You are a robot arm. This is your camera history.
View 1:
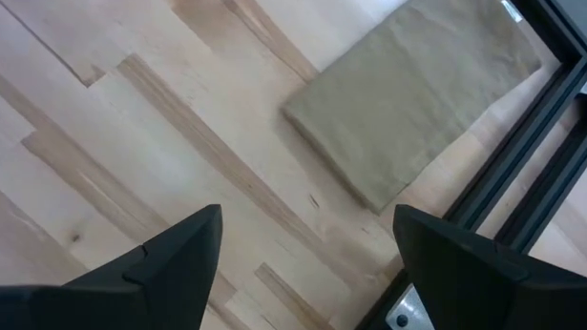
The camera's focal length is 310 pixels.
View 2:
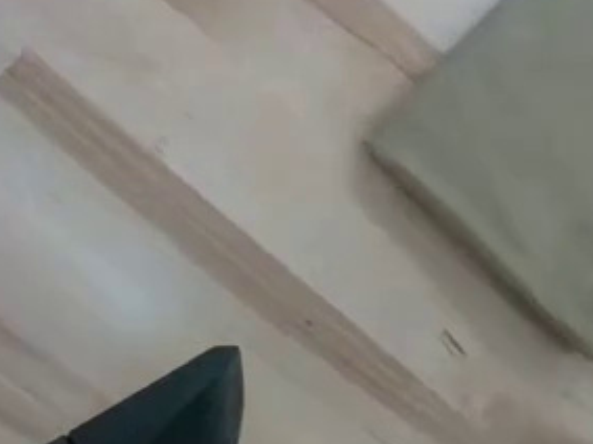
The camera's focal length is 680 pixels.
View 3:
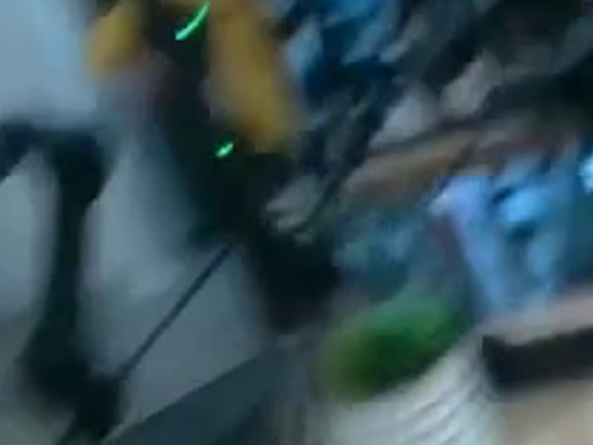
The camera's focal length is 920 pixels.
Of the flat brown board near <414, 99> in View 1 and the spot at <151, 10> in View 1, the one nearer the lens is the spot at <151, 10> in View 1.
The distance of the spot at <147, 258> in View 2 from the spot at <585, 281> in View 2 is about 15.8cm.
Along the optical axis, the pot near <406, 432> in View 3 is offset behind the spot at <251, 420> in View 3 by 59.5cm.
